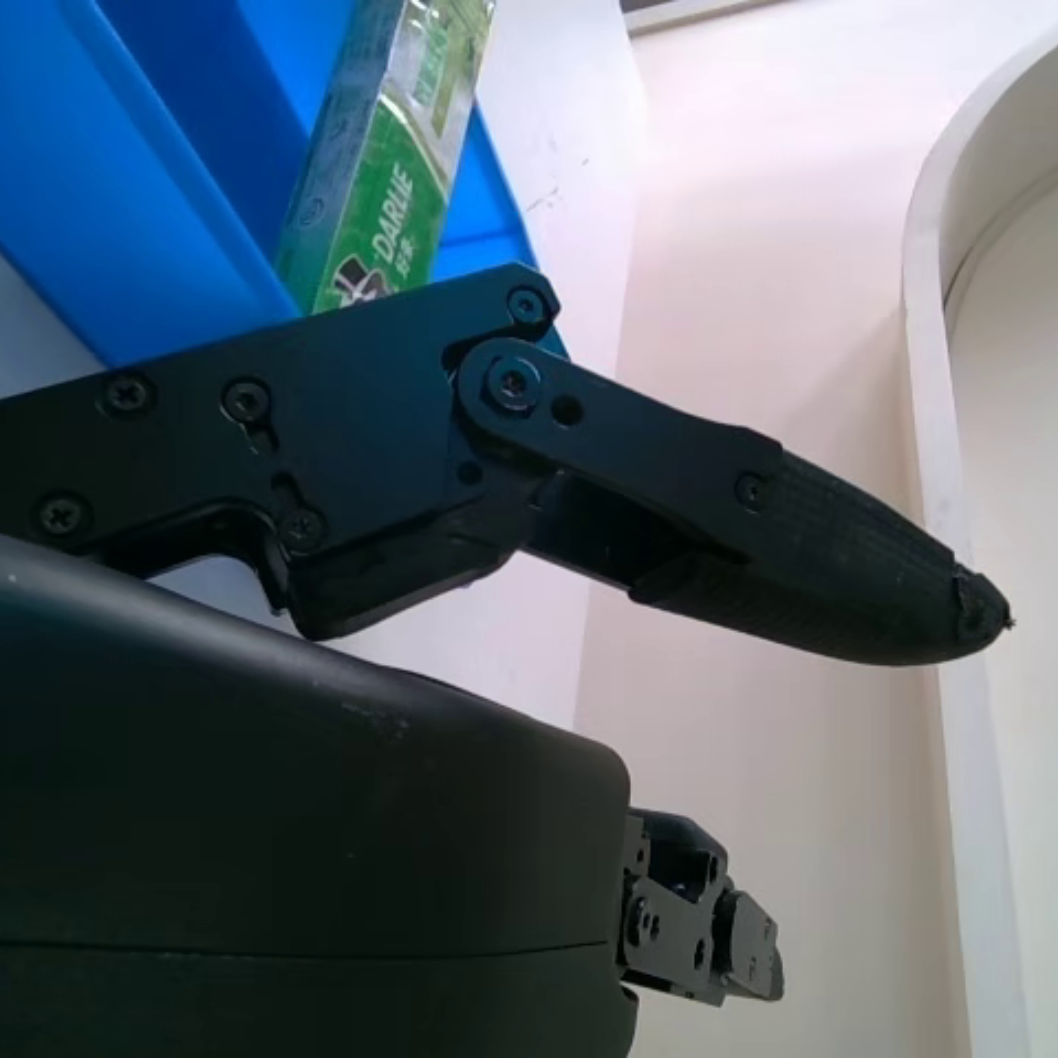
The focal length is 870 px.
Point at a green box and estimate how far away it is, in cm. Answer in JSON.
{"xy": [380, 188], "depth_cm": 23.5}
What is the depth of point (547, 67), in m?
0.602
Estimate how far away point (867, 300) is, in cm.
93.4
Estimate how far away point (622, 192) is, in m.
0.760
